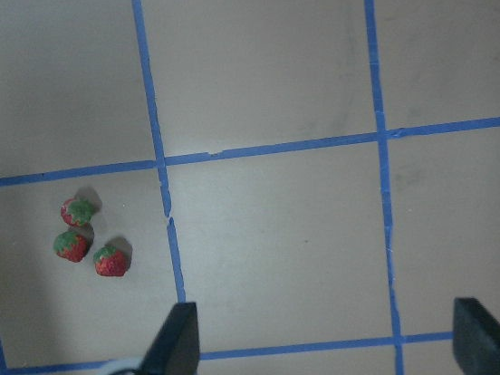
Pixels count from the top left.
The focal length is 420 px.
need width of the strawberry located at column 71, row 247
Answer: About 3.7 cm.
how far away is the strawberry located at column 71, row 247 from the camera in this shot
Answer: About 45.5 cm.
